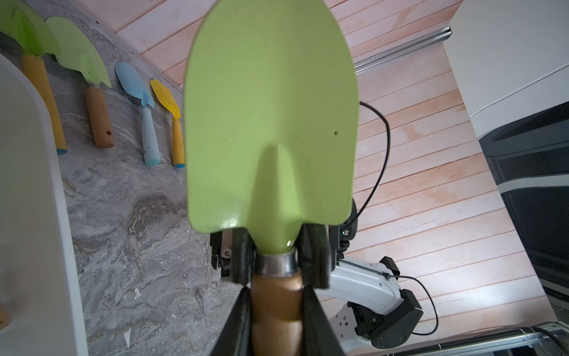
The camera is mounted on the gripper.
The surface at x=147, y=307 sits 29.3 centimetres from the camera.
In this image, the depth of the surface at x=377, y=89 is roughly 77.1 centimetres.
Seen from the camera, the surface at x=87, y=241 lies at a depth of 24.3 centimetres.
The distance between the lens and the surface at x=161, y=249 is 34.7 centimetres.
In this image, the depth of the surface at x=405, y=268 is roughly 73.6 centimetres.
